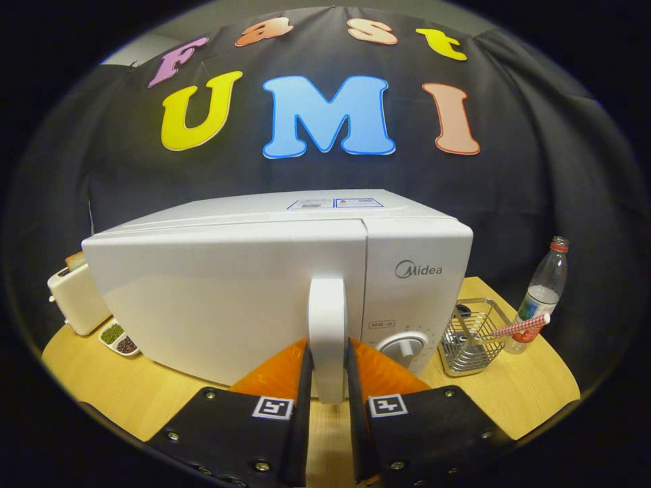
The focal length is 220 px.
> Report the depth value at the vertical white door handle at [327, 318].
About 0.110m from the camera.
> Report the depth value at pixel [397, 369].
About 0.091m from the camera.
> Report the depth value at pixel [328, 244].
About 0.118m from the camera.
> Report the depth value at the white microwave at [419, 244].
About 0.117m from the camera.
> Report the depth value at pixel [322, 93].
About 0.465m from the camera.
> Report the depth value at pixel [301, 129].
About 0.498m from the camera.
